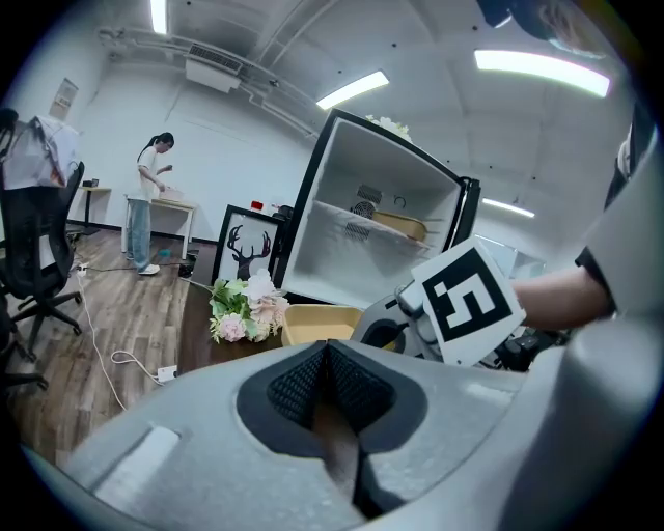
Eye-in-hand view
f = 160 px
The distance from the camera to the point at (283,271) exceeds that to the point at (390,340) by 0.172 m.
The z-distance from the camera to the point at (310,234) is 0.531 m.
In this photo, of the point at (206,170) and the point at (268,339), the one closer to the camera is the point at (268,339).
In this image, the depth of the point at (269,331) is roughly 0.267 m.
